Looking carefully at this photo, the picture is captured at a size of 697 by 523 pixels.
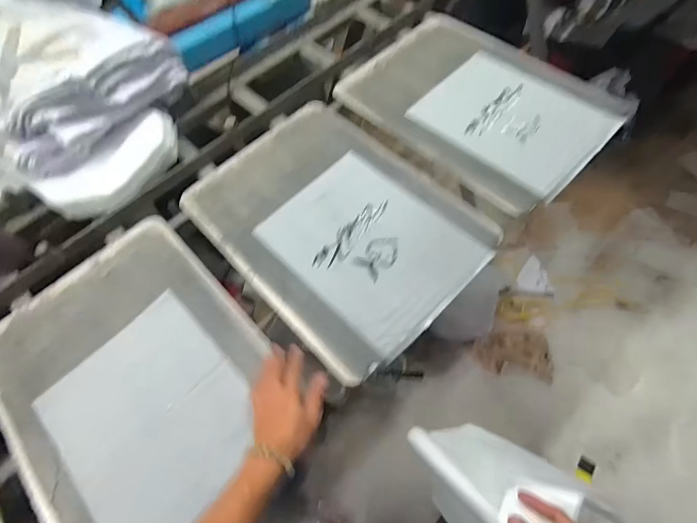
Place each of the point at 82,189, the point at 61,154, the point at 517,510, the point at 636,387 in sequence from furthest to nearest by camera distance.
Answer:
the point at 636,387 > the point at 82,189 > the point at 61,154 > the point at 517,510

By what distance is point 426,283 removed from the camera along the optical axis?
0.686 m

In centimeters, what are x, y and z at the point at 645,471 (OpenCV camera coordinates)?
(89.0, 63.1, 114.5)

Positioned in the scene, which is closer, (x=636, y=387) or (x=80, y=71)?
(x=80, y=71)

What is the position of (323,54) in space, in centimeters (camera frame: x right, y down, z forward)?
(-6.8, -57.1, 105.2)

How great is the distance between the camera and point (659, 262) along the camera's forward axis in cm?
139.1

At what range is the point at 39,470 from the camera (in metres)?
0.593

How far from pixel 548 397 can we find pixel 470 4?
1.831 meters

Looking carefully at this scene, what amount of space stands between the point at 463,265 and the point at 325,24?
804 mm

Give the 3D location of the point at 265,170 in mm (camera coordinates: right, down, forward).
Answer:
(-178, -193, 815)

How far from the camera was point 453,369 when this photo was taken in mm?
1348

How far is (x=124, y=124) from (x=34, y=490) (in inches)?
27.08

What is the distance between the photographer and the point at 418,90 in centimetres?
89.7

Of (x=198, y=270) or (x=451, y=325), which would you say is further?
(x=451, y=325)

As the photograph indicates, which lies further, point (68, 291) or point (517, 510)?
point (68, 291)

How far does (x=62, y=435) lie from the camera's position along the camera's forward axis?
0.628 m

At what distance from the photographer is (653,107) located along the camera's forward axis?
5.698 feet

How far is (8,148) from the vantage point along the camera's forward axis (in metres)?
0.754

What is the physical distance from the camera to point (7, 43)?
708 mm

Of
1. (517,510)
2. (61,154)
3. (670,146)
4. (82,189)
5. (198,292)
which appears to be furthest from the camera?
(670,146)

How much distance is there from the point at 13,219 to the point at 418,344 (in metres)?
1.162

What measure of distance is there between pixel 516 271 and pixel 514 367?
37.3 centimetres

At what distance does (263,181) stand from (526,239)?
3.956 feet
